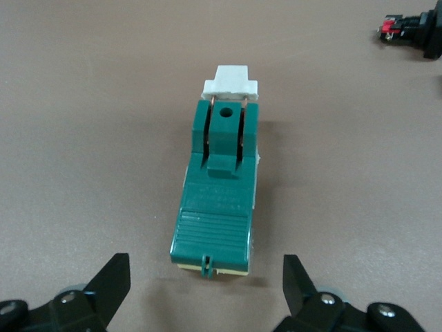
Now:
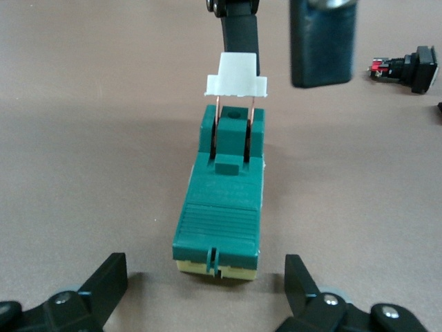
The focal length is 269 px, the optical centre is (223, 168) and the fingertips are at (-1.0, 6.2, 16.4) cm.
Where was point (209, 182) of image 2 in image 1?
[203, 187]
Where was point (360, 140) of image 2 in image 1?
[360, 120]
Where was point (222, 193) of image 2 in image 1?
[215, 199]
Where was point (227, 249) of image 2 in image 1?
[219, 257]
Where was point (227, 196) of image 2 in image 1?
[220, 202]
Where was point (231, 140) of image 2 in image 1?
[224, 141]
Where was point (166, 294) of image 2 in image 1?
[168, 288]
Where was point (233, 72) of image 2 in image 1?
[227, 77]
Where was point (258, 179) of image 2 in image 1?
[250, 182]
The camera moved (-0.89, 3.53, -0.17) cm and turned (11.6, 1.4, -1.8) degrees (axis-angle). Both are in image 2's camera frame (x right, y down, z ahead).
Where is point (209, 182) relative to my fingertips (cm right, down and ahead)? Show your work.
In image 1: (203, 187)
Lens distortion: small
With the camera's turn undone = (203, 187) rotated by (-11.6, -1.4, 1.8) degrees = (194, 243)
Shift in y = 243 - 182 = 61 px
Pixels from centre = 243 - 168 = 75 px
Depth = (focal length * move down - pixels from centre * move ahead) / shift = (269 * 3.53 - 75 * (-0.17)) / 61 = (949.57 - (-12.75)) / 61 = 962.32 / 61 = 15.8 cm
Right of the camera = (x - centre x) * depth / focal length = (209 - 223) * 15.8 / 269 = -0.8 cm
Down from the camera = (y - centre y) * depth / focal length = (182 - 168) * 15.8 / 269 = 0.8 cm
Offset = (right, down, depth) - fingertips = (-0.8, 0.8, 15.8) - (-1.0, 6.2, 16.4) = (0.2, -5.4, -0.6) cm
Between the fingers? no
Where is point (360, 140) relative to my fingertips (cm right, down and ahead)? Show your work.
In image 1: (360, 120)
Lens distortion: small
With the camera's turn undone = (360, 120) rotated by (-11.6, -1.4, 1.8) degrees = (351, 179)
Shift in y = 179 - 140 = 39 px
Pixels from centre = 179 - 168 = 11 px
Depth = (focal length * move down - pixels from centre * move ahead) / shift = (269 * 3.53 - 11 * (-0.17)) / 39 = (949.57 - (-1.87)) / 39 = 951.44 / 39 = 24.4 cm
Right of the camera ~ 12.6 cm
Down from the camera ~ -2.6 cm
Offset = (right, down, depth) - fingertips = (12.6, -2.6, 24.4) - (-1.0, 6.2, 16.4) = (13.6, -8.8, 8.0) cm
Between the fingers? no
